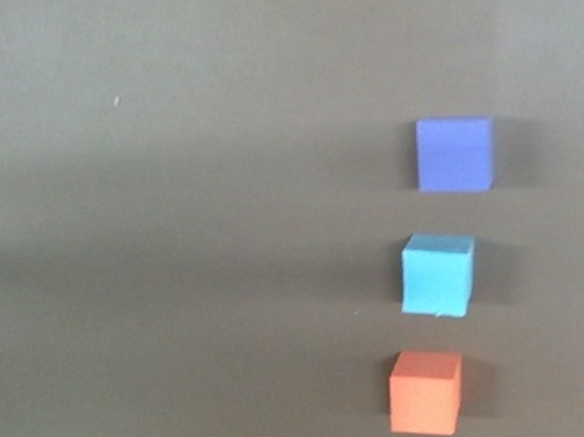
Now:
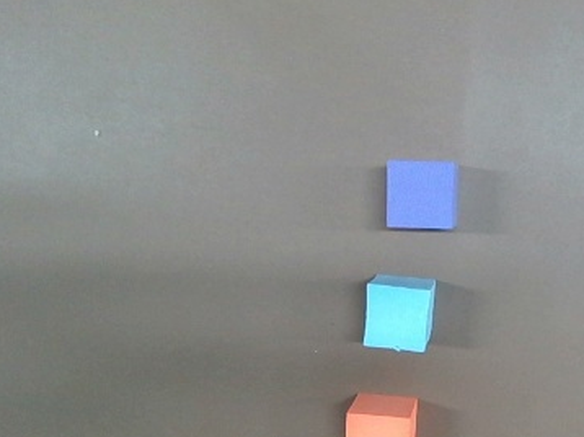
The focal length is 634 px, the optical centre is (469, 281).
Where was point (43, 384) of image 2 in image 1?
[98, 350]
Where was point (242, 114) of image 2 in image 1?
[261, 73]
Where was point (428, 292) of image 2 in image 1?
[466, 255]
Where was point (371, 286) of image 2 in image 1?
[407, 252]
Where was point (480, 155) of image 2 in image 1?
[515, 104]
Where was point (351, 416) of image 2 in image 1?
[395, 379]
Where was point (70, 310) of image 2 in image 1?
[114, 280]
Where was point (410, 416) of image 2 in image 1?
[453, 377]
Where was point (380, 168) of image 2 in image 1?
[410, 123]
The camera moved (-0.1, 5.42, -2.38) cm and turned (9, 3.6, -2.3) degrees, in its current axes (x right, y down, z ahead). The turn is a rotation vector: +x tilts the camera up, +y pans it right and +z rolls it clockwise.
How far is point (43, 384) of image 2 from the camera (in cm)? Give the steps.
In image 1: (98, 350)
Lens distortion: small
With the camera's turn undone = (98, 350) rotated by (-9, -3.6, 2.3) degrees = (26, 441)
Parallax in y = 441 - 384 = 57 px
Pixels from centre = 441 - 281 = 160 px
Depth = (focal length * move down - pixels from centre * move ahead) / parallax = (634 * 5.42 - 160 * (-2.38)) / 57 = (3436.28 - (-380.8)) / 57 = 3817.08 / 57 = 67.0 cm
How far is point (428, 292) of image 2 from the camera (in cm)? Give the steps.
In image 1: (466, 255)
Lens distortion: small
With the camera's turn undone = (466, 255) rotated by (-9, -3.6, 2.3) degrees = (425, 354)
Parallax in y = 354 - 292 = 62 px
Pixels from centre = 354 - 281 = 73 px
Depth = (focal length * move down - pixels from centre * move ahead) / parallax = (634 * 5.42 - 73 * (-2.38)) / 62 = (3436.28 - (-173.74)) / 62 = 3610.02 / 62 = 58.2 cm
